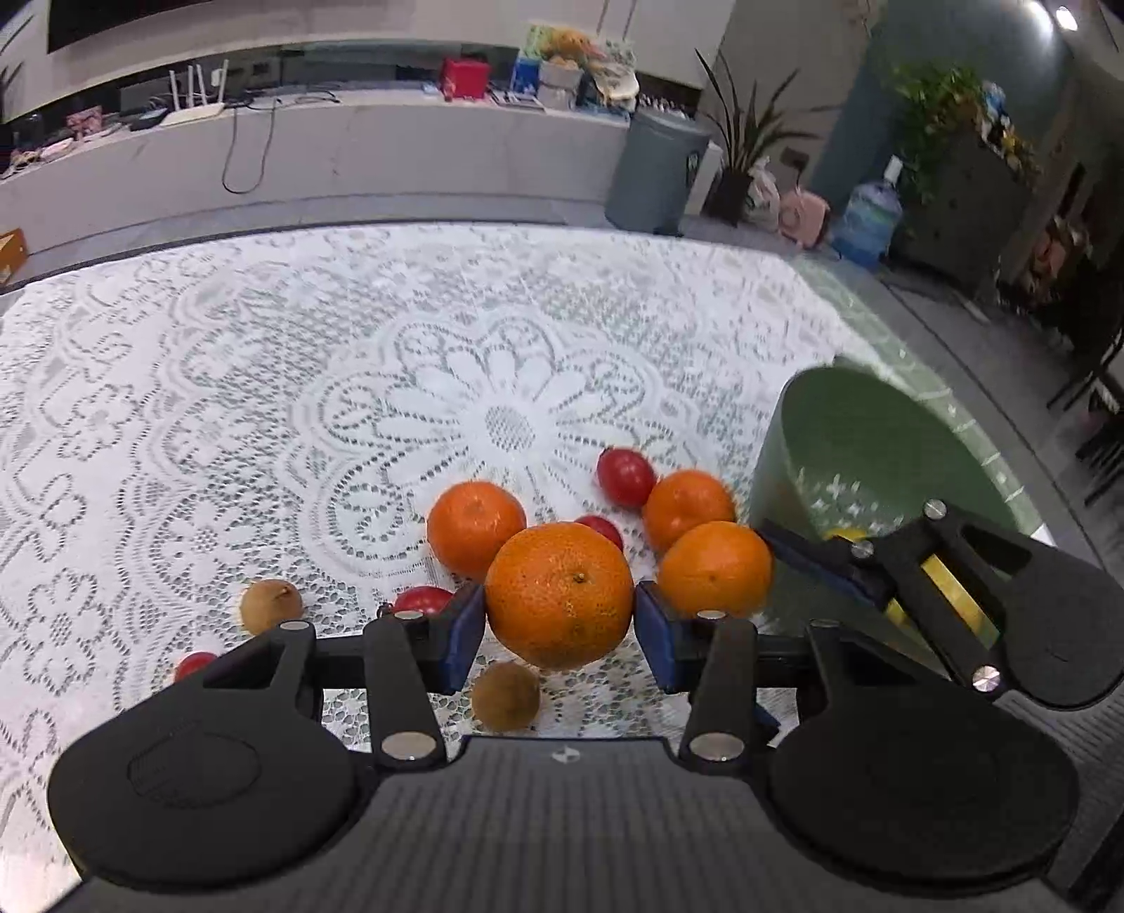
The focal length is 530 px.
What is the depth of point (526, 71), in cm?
140.8
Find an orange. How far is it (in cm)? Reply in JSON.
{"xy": [560, 584], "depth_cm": 13.7}
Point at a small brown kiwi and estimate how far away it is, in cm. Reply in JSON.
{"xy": [505, 692], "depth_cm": 18.9}
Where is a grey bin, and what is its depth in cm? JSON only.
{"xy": [665, 147], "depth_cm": 134.6}
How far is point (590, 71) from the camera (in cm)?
143.3
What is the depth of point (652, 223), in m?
1.56
